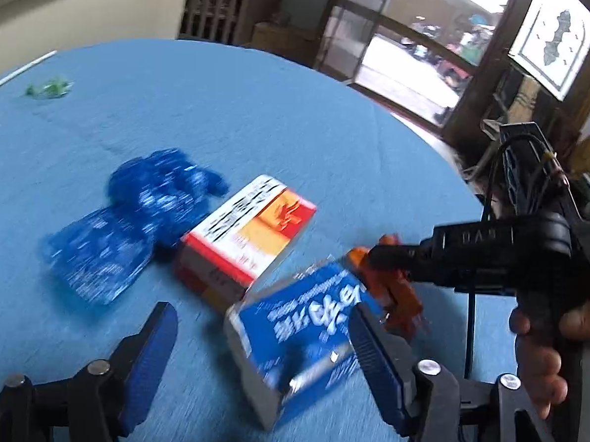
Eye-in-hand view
Tell me how wide the red-yellow box @ (249, 231) is. Give it in millimeters.
Answer:
47
Is the small green wrapper @ (49, 88) farther from the camera than the blue carton @ (301, 334), or is it the other way around?
Answer:
small green wrapper
Does the crumpled blue bag @ (143, 216) or the round blue table @ (212, 112) sit farther from the camera?
Answer:
round blue table
Compute the depth of the red-yellow box @ (249, 231) in camera coordinates. Give it in millimeters.
Answer:
184
I'm curious how long the red-yellow box @ (249, 231) is. Give it in millimeters.
Answer:
95
